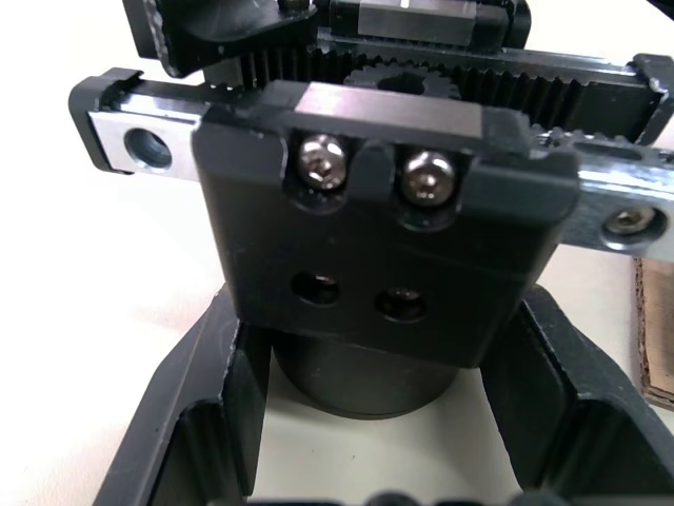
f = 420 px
1. am i right that the point at (634, 88) is further from camera than the point at (25, 206)
Yes or no?
No.
2. What's the range from the camera to the point at (129, 84) (cm)? Roughly is fine. Digits only.
6
3. What is the direct line distance between the point at (257, 407) and the point at (551, 455) (cm)? Roughly is fine. Digits only.
5
4. At what distance from the camera does the point at (405, 34) appear (cm)? Roughly is fine. Digits only.
6
5. Estimate the distance from the camera to the point at (257, 407). (Unit: cm) Roughly is fine. Digits only.
7
